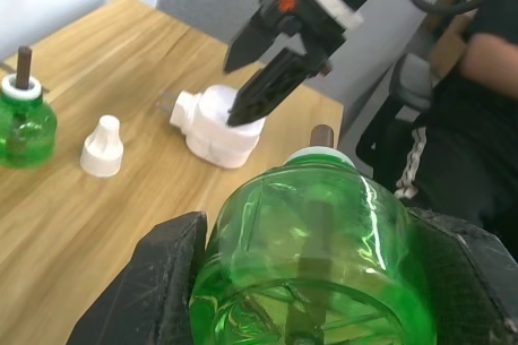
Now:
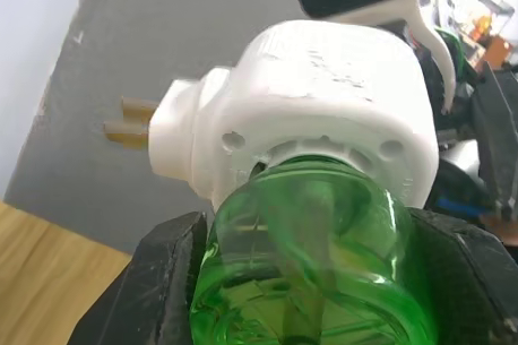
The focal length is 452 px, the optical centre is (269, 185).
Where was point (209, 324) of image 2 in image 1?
on the gripper
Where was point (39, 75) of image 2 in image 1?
out of view
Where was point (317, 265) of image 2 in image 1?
moved
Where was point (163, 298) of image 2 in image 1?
on the gripper
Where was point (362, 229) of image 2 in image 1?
on the gripper
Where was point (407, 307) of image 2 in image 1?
on the gripper
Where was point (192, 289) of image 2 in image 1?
on the gripper
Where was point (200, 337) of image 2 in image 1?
on the gripper
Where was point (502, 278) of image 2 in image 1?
on the gripper
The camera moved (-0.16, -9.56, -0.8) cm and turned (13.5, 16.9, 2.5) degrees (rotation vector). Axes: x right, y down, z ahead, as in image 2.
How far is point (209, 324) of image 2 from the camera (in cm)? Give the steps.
In image 1: it moves with the camera, so can't triangulate
Estimated depth: about 7.7 cm
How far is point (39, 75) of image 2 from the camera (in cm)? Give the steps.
In image 1: out of view, so can't triangulate
Estimated depth: about 62.9 cm
